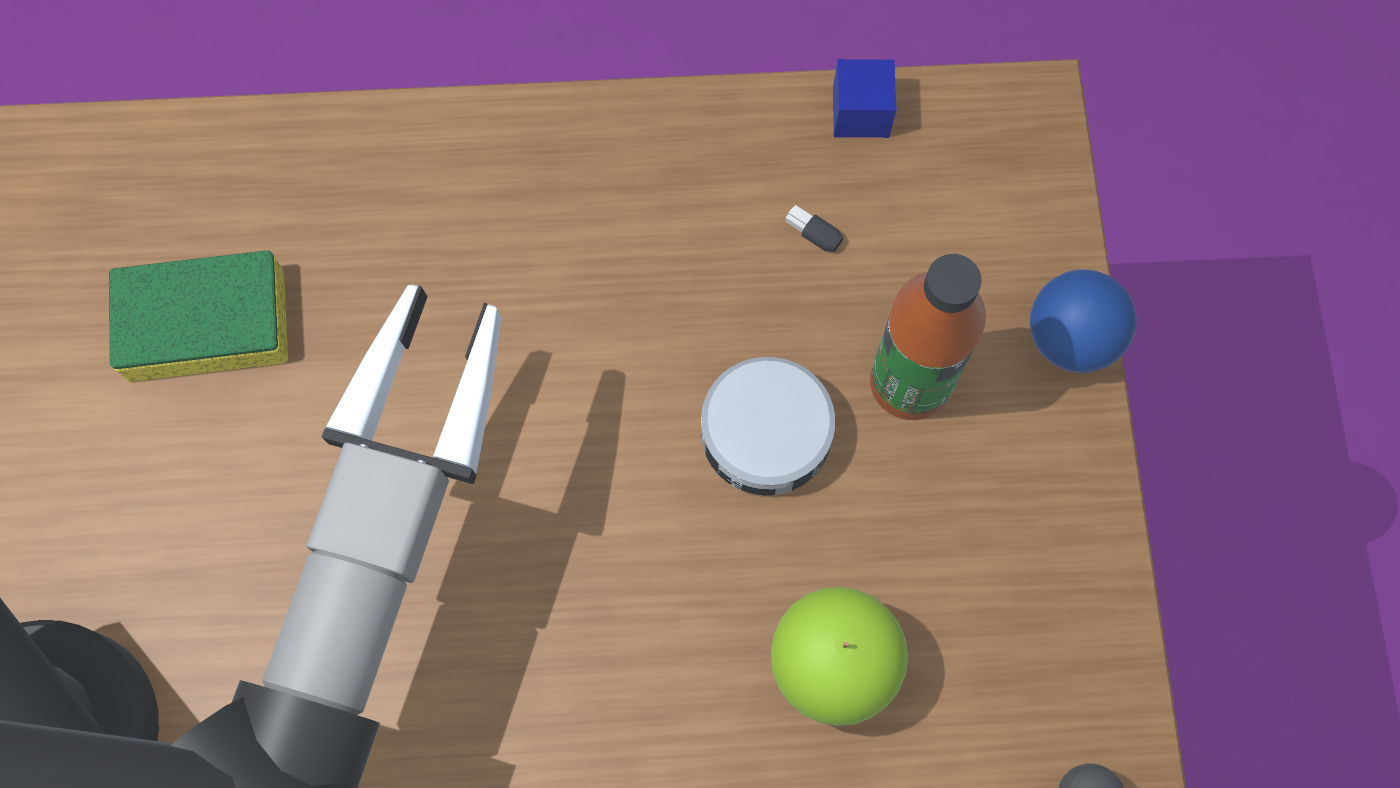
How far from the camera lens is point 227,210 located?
3.374ft

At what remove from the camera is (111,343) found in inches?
37.93

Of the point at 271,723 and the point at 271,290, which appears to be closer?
the point at 271,723

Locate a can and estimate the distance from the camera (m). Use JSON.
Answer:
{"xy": [767, 426], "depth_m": 0.944}

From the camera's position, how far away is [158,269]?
0.980m

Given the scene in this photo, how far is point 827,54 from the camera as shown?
6.044ft

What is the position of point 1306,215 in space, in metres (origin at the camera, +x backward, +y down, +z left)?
(-1.776, -0.211, -0.718)

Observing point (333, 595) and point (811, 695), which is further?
point (811, 695)

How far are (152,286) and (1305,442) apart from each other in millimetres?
1264

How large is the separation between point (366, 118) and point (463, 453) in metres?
0.337

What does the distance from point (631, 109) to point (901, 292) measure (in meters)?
0.282

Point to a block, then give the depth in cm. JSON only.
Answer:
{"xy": [864, 98], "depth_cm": 101.3}

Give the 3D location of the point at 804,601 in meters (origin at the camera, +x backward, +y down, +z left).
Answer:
(-0.889, 0.123, -0.062)

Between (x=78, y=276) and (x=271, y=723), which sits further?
(x=78, y=276)

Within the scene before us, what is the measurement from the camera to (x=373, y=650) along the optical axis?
0.794m

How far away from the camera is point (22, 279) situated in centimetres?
101.2

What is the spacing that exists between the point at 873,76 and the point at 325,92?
1.258 ft

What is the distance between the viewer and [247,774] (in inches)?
29.29

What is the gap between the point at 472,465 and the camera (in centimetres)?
82.9
